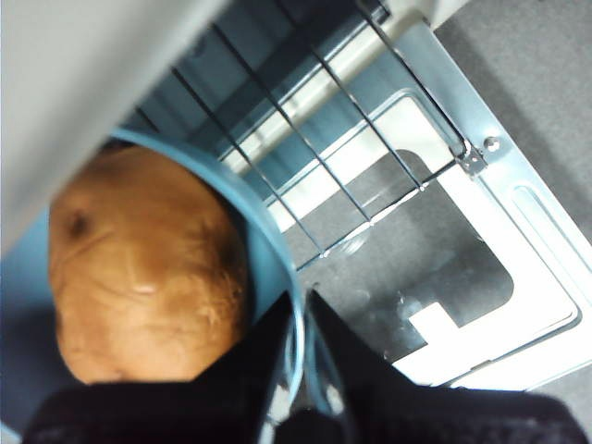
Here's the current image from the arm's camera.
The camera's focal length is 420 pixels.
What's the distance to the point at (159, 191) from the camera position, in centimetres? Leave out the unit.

12.2

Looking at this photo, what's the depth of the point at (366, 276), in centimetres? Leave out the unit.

25.9

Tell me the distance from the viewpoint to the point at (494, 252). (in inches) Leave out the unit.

9.1

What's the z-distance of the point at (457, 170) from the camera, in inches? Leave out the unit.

8.7

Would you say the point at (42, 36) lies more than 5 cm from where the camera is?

yes

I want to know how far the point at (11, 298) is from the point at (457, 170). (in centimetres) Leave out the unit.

20.8

